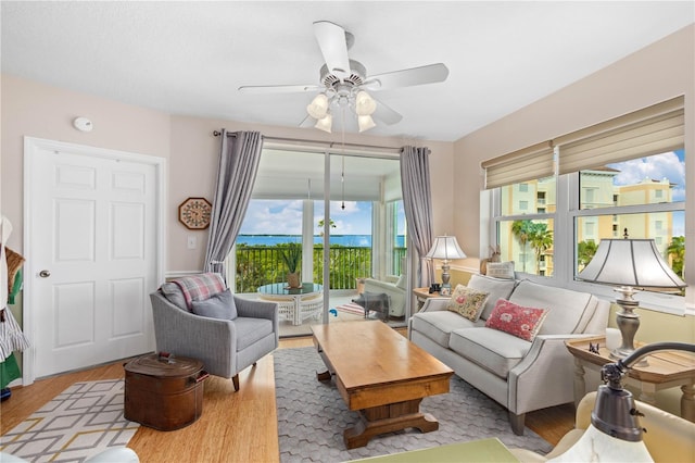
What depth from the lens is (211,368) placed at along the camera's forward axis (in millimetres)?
2379

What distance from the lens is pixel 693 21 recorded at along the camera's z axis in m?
1.97

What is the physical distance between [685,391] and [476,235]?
245cm

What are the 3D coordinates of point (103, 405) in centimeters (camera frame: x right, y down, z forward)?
(-177, 126, 234)

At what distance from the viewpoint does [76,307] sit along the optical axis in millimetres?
2980

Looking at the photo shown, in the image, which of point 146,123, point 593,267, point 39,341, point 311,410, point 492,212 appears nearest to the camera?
point 593,267

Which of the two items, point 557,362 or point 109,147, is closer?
point 557,362

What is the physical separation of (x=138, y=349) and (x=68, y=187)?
1.71 metres

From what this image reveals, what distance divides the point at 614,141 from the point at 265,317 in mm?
3222

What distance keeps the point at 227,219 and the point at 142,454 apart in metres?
2.26

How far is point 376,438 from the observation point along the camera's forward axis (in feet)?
6.51

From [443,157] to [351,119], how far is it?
1589 millimetres

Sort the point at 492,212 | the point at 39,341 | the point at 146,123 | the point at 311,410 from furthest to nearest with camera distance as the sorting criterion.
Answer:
the point at 492,212
the point at 146,123
the point at 39,341
the point at 311,410

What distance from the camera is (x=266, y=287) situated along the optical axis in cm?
396

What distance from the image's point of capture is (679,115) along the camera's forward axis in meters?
2.10

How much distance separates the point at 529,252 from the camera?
3.38 m

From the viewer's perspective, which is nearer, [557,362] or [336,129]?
[557,362]

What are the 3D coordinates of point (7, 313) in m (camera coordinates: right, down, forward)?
(-2.52, 0.61, 2.39)

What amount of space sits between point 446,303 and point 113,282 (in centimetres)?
337

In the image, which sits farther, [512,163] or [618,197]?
[512,163]

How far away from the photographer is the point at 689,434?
0.91 meters

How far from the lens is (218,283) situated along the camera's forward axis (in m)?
3.12

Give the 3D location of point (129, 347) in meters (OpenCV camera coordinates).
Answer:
(-2.21, 1.17, 3.28)
